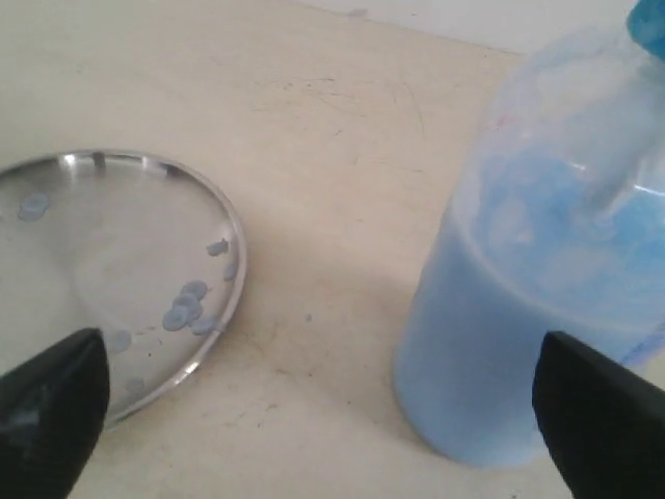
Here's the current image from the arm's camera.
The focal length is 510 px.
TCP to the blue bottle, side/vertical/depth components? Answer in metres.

0.059 metres to the right, 0.009 metres up and 0.026 metres forward

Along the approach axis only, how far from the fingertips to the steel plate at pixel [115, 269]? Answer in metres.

approx. 0.176 metres

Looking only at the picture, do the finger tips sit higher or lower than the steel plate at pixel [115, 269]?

lower

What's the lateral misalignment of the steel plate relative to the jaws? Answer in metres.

0.124 metres to the left

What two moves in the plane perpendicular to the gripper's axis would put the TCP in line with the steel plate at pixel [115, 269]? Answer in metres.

0.124 metres to the left and 0.055 metres down

